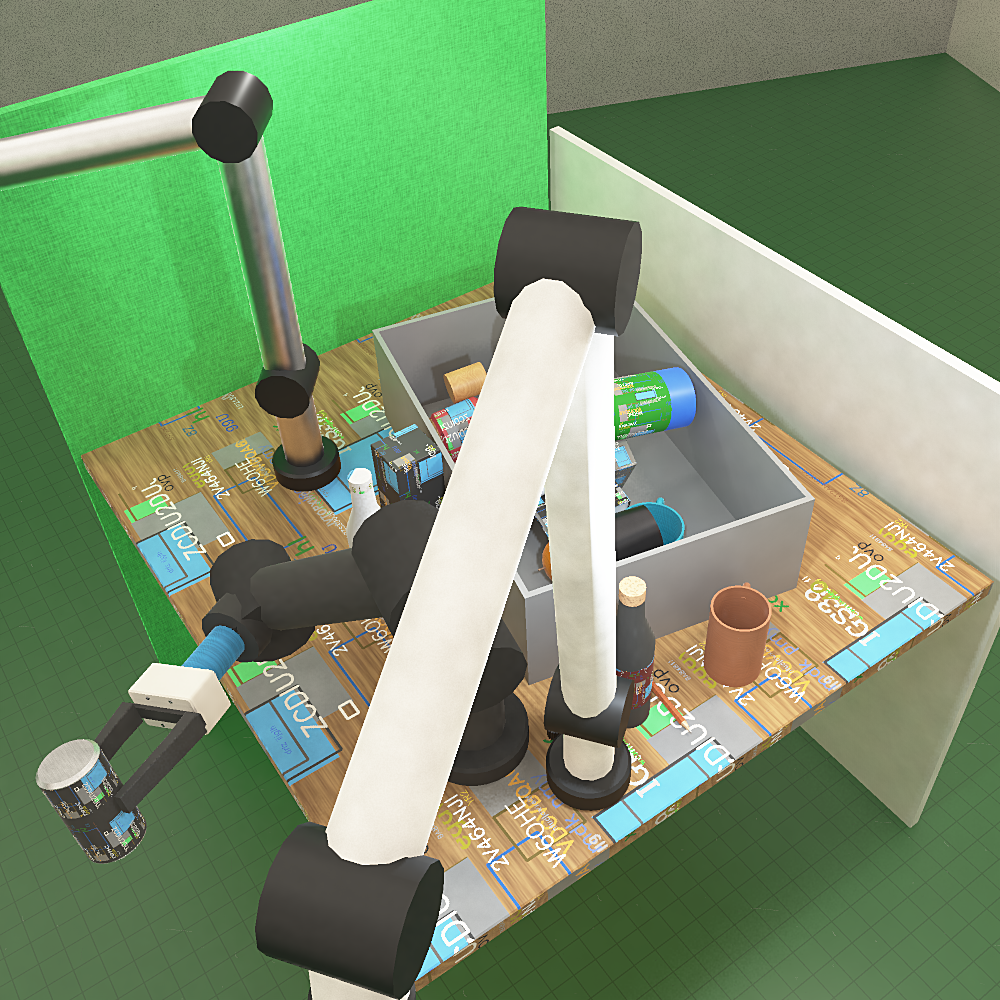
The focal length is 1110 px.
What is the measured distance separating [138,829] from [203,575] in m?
0.497

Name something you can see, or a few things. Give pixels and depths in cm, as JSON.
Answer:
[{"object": "cylinder", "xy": [465, 382], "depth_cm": 168.4}, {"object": "bottle", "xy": [635, 647], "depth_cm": 126.6}]

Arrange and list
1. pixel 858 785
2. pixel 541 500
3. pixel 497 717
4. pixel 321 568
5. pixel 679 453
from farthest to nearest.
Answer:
pixel 858 785 > pixel 679 453 > pixel 541 500 > pixel 497 717 > pixel 321 568

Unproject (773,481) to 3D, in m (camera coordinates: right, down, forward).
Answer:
(0.364, -0.025, 1.473)

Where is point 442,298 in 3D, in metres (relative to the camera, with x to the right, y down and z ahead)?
(-0.106, -0.373, 2.049)

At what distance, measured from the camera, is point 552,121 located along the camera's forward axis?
4.073 m

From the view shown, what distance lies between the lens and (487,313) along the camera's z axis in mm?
1765

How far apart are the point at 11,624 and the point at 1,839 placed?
541mm

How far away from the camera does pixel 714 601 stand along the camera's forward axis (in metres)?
1.370

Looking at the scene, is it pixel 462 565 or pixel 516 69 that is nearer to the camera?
pixel 462 565

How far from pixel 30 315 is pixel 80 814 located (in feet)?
2.675

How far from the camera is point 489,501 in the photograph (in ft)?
2.219

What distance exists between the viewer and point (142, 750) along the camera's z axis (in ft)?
7.164

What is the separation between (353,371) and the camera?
1918 millimetres

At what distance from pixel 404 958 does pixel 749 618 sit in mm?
890

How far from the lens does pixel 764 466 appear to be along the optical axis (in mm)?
1484

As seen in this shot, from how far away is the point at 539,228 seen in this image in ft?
2.381

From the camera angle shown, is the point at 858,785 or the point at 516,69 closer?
the point at 516,69
